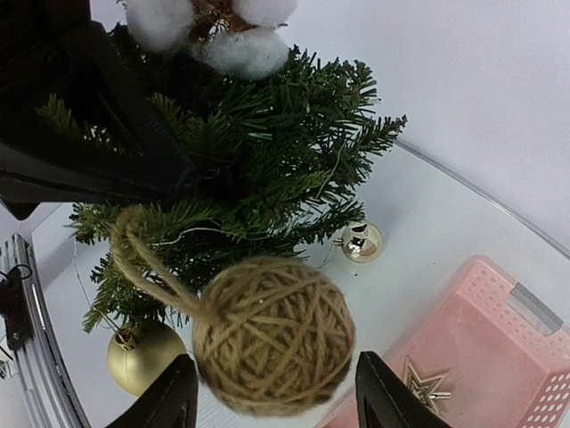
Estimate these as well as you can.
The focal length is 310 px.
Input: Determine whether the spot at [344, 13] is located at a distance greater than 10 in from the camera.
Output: yes
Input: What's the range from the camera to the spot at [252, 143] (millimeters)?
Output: That's 126 mm.
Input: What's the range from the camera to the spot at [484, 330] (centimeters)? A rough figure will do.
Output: Roughly 32 cm.
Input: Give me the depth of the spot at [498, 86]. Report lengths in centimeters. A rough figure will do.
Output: Somewhere near 32 cm.
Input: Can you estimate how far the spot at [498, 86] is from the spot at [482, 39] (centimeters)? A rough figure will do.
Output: About 7 cm, straight-line.
